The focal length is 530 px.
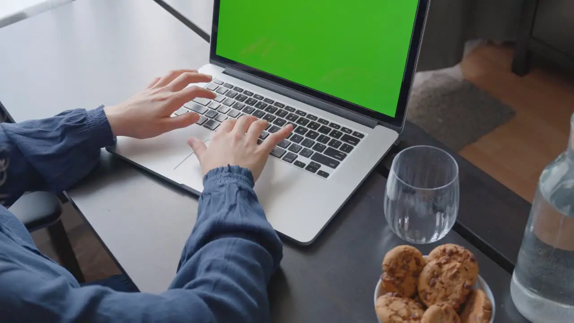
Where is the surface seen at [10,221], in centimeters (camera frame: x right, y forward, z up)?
(-36, 69, -8)

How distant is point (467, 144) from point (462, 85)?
341 mm

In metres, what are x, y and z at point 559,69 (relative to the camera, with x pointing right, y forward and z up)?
(1.08, 2.11, 0.36)

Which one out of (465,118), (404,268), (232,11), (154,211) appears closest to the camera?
(404,268)

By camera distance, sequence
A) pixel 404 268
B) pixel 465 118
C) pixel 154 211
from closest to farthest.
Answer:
1. pixel 404 268
2. pixel 154 211
3. pixel 465 118

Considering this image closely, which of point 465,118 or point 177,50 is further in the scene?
point 465,118

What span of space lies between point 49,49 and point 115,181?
445 mm

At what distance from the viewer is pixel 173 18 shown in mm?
1157

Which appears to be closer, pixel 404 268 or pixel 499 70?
pixel 404 268

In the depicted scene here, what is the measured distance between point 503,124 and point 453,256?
1.44m

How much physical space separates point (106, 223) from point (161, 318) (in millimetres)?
221

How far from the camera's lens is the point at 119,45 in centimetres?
108

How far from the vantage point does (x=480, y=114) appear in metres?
1.91

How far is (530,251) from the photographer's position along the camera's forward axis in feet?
1.89

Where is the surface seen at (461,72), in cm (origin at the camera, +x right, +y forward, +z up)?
(69, 212, 35)

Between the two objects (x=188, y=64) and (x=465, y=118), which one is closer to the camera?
(x=188, y=64)

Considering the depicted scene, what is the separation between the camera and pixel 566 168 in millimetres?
542

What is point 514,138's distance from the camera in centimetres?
184

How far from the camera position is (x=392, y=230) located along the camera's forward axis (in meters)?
0.69

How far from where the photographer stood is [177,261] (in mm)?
672

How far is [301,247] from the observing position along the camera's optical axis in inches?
26.8

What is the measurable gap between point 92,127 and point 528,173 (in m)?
1.41
